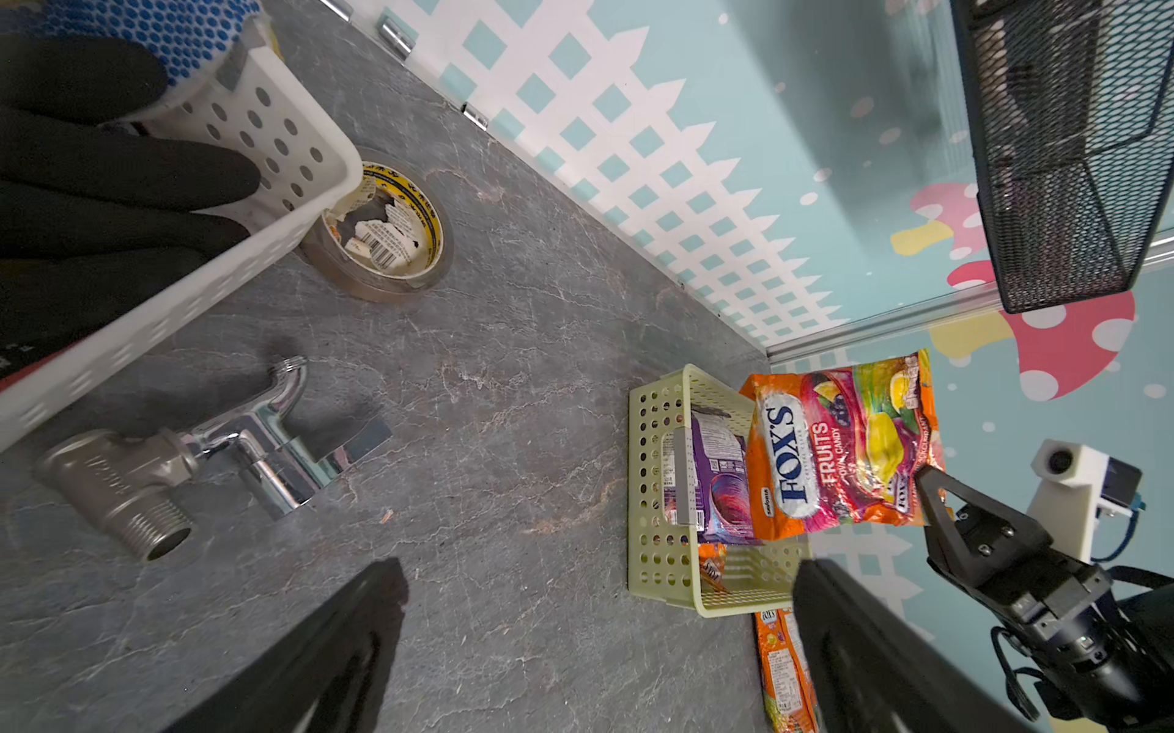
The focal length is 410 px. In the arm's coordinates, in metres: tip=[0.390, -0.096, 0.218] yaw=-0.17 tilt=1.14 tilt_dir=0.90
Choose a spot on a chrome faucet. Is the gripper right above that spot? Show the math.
Chrome faucet: pixel (116, 474)
Going straight down, the gripper lands at: (318, 577)
Gap right in the picture: about -0.087 m
Gap up in the picture: about 0.036 m
Picture right, in the arm's axes = (cos(yaw), sin(yaw)) = (cos(-0.17), sin(-0.17)) = (0.986, -0.169)
Picture up, in the arm's axes = (-sin(yaw), cos(yaw)) = (0.169, 0.986)
Move = gap right * picture right + gap up * picture up = -0.087 * (0.986, -0.169) + 0.036 * (0.169, 0.986) = (-0.080, 0.050) m
Goal = tip + move = (0.390, -0.096) + (-0.080, 0.050) = (0.310, -0.046) m
Length of the move = sqrt((-0.080)^2 + 0.050^2) = 0.094 m
Lined up (within 0.02 m)? 0.094 >= 0.02, so no
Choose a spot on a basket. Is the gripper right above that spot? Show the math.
Basket: pixel (662, 545)
Going straight down, the gripper lands at: (318, 577)
Gap right in the picture: about 0.260 m
Gap up in the picture: about 0.021 m
Picture right, in the arm's axes = (cos(yaw), sin(yaw)) = (cos(-0.17), sin(-0.17)) = (0.986, -0.169)
Picture up, in the arm's axes = (-sin(yaw), cos(yaw)) = (0.169, 0.986)
Move = gap right * picture right + gap up * picture up = 0.260 * (0.986, -0.169) + 0.021 * (0.169, 0.986) = (0.260, -0.023) m
Goal = tip + move = (0.390, -0.096) + (0.260, -0.023) = (0.650, -0.119) m
Length of the move = sqrt(0.260^2 + (-0.023)^2) = 0.261 m
Lined up (within 0.02 m)? 0.261 >= 0.02, so no
